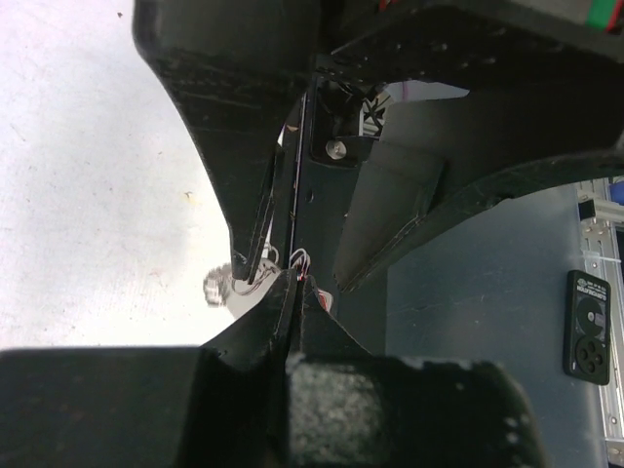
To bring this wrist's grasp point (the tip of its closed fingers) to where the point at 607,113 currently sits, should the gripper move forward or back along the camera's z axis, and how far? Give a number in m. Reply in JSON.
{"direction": "back", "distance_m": 0.093}

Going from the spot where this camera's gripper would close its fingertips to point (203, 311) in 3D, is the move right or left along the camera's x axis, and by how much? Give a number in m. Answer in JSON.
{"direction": "left", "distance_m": 0.117}

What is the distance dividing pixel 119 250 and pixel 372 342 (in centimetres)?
32.3

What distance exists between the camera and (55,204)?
1.369 feet

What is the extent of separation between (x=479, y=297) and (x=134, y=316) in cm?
46.1

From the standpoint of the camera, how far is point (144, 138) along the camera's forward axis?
464 millimetres

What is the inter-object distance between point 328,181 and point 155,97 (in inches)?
9.67

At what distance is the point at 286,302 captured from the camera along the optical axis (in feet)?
0.360

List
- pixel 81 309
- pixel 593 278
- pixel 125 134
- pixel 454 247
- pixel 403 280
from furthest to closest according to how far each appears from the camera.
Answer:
1. pixel 593 278
2. pixel 454 247
3. pixel 403 280
4. pixel 125 134
5. pixel 81 309

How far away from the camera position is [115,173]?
1.459ft

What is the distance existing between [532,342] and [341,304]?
0.311 meters

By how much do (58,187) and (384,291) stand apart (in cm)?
41.0

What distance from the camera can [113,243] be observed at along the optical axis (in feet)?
1.398

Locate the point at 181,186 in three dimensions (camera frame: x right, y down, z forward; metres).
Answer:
(-0.155, -0.063, 0.464)

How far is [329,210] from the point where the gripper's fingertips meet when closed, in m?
0.373

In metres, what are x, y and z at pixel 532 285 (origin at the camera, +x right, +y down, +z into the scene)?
(0.348, 0.073, 0.593)

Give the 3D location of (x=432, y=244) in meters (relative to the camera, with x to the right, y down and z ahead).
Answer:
(0.177, 0.008, 0.555)

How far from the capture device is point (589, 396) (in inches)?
22.57

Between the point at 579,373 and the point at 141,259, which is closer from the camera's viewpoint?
the point at 141,259

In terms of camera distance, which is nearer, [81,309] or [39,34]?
[81,309]

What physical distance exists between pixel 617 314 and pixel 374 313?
17.82 inches

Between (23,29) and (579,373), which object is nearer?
(23,29)

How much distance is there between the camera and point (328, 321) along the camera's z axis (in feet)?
0.317

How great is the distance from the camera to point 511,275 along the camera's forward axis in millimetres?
585

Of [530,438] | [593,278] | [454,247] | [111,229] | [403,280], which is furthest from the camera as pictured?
[593,278]

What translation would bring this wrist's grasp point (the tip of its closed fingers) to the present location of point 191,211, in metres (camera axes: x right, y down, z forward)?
(-0.137, -0.050, 0.312)

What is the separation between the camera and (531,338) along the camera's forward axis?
56.8cm
